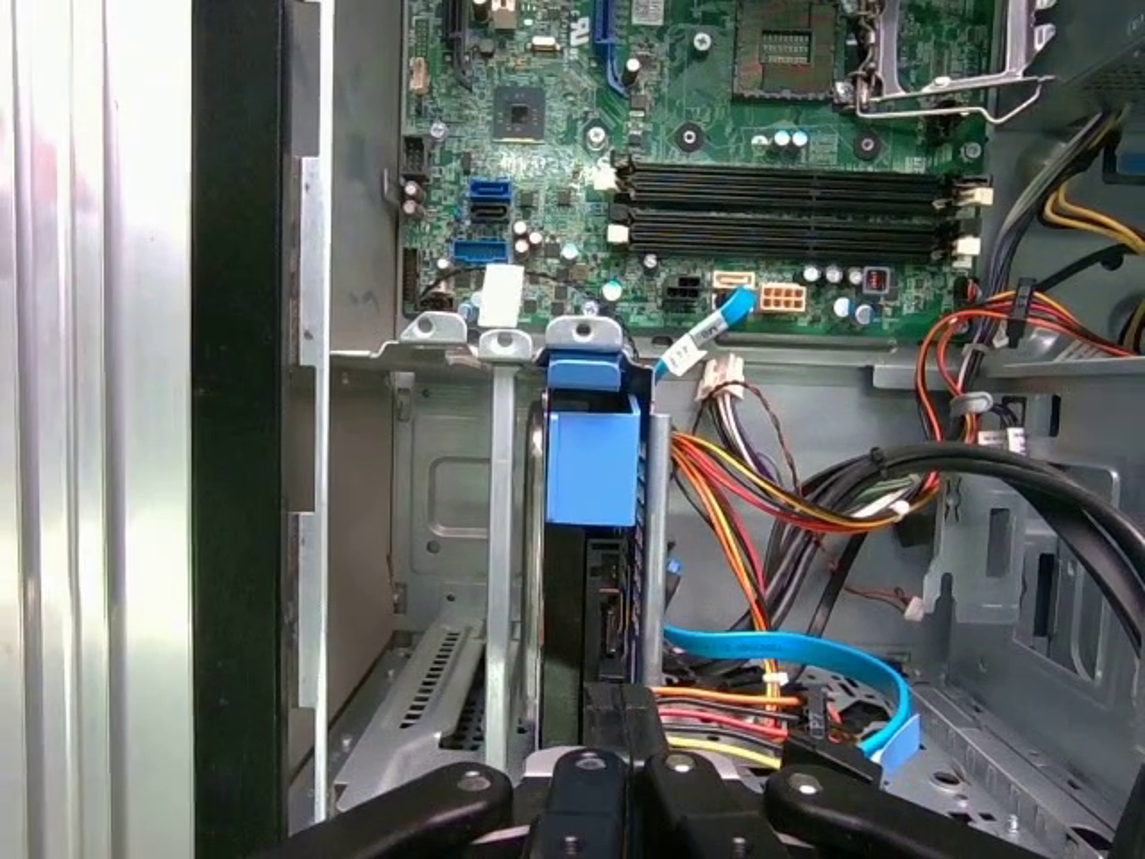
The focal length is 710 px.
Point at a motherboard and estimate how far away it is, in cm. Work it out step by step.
Pixel: (662, 156)
Opposite edges: (403, 158), (983, 173)
Apparent size = √((983 − 403)² + (173 − 158)²) = 580 px
Actual size ≈ 24.4 cm
Depth = focal length × actual size ÷ apparent size = 710 × 24.4 ÷ 580 = 29.9 cm
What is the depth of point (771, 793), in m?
0.106
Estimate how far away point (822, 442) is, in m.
0.318
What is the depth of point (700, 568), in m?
0.323
